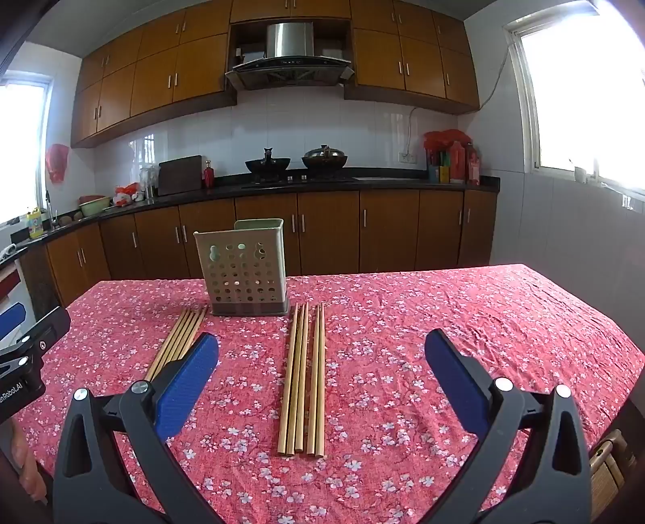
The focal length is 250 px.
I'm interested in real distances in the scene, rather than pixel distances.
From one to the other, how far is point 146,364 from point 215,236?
0.212 meters

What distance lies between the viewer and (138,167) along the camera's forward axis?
1699mm

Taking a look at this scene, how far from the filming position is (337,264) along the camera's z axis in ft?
5.305

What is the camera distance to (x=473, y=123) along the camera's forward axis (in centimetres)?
165.7

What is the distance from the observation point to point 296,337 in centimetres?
33.1

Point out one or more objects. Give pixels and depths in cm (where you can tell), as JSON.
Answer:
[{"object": "wicker seat", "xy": [609, 464]}, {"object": "pale green perforated utensil holder", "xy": [244, 268], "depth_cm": 35.7}, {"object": "red floral tablecloth", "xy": [444, 306], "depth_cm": 39.5}]

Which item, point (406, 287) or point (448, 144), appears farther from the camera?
point (448, 144)

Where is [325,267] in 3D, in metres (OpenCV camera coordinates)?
(0.023, 0.037, 1.616)

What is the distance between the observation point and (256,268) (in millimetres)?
358

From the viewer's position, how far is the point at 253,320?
378 millimetres

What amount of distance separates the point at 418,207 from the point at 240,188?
1.168 metres

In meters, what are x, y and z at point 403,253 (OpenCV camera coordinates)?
(0.556, -0.057, 1.641)

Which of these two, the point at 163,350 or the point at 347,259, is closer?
the point at 163,350

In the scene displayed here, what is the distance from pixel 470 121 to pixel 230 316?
2.392 meters

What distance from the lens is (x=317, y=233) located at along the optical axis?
60.18 inches

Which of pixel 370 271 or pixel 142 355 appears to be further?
pixel 370 271

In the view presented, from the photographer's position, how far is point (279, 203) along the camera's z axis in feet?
4.710

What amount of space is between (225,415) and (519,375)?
345mm
